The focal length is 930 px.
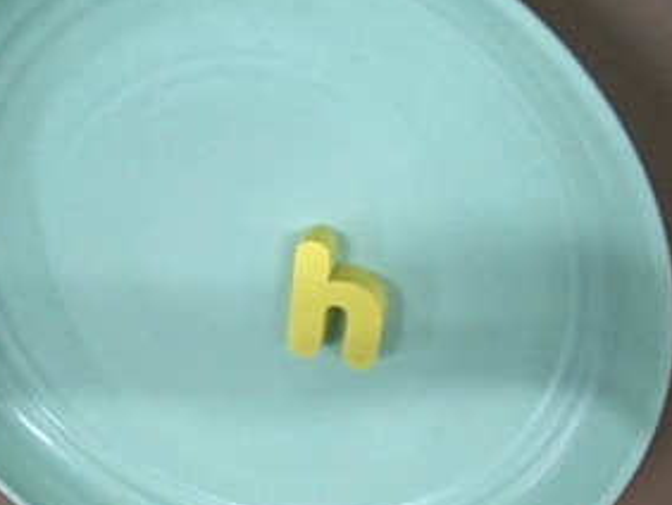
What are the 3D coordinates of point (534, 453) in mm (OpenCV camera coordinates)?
(51, 52, 237)

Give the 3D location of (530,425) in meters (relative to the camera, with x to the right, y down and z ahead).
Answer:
(0.050, 0.045, 0.237)

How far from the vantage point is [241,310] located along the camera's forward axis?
246mm

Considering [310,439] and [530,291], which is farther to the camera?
[310,439]

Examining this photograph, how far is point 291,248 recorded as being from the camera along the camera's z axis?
0.769ft

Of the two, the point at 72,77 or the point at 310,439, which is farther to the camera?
the point at 310,439

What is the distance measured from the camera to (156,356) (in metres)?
0.261

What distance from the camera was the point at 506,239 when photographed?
219 mm

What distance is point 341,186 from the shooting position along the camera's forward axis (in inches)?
8.80

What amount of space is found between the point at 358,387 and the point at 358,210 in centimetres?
5.2

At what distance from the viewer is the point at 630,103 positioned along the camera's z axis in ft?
0.670

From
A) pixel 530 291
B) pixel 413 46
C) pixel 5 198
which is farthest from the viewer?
pixel 5 198

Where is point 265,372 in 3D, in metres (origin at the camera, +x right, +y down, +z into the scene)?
(-0.020, 0.034, 0.254)

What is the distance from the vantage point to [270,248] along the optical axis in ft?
0.774

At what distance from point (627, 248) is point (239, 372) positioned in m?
0.111

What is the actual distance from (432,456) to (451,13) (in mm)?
120

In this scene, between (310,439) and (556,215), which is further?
(310,439)

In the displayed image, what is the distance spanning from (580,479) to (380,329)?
6.1cm

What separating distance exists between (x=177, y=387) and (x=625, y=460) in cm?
12.4

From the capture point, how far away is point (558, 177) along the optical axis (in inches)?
8.08

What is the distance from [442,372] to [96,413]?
0.350ft

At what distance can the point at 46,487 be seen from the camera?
271 mm

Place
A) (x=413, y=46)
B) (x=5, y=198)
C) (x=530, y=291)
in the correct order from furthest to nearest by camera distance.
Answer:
1. (x=5, y=198)
2. (x=530, y=291)
3. (x=413, y=46)
